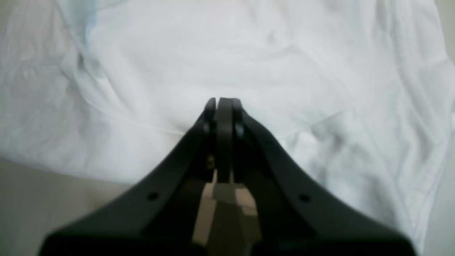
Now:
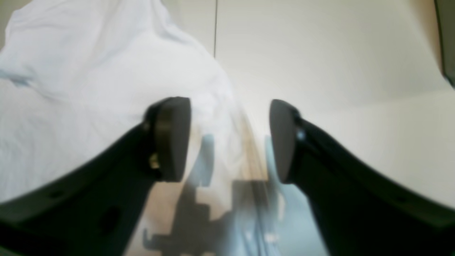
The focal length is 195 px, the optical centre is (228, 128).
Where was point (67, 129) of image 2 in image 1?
[138, 15]
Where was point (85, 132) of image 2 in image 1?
[157, 13]
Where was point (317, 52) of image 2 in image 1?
out of view
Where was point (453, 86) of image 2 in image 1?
out of view
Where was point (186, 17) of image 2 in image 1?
out of view
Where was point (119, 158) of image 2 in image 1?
on the gripper
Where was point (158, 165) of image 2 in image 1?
on the gripper
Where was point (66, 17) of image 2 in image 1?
out of view
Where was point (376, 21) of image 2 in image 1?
out of view
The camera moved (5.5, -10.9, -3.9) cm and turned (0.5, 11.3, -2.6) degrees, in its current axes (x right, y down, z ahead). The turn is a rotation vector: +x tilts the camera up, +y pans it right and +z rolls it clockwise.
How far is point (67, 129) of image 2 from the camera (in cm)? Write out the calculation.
Match in image 1: (138, 15)
Lens distortion: small
With the camera's turn undone = (138, 15) rotated by (-0.5, -11.3, 2.6) degrees = (93, -1)
Disparity in y = -1 - 129 = -130 px
Pixels from centre = -1 - 128 = -129 px
Depth = (focal length * move down - pixels from centre * move ahead) / disparity = (195 * (-10.9) - (-129) * (-3.9)) / (-130) = (-2125.5 - 503.1) / (-130) = -2628.6 / (-130) = 20.2 cm
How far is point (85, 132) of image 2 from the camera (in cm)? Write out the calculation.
Match in image 1: (157, 13)
Lens distortion: small
With the camera's turn undone = (157, 13) rotated by (-0.5, -11.3, 2.6) degrees = (116, 0)
Disparity in y = 0 - 132 = -132 px
Pixels from centre = 0 - 128 = -128 px
Depth = (focal length * move down - pixels from centre * move ahead) / disparity = (195 * (-10.9) - (-128) * (-3.9)) / (-132) = (-2125.5 - 499.2) / (-132) = -2624.7 / (-132) = 19.9 cm
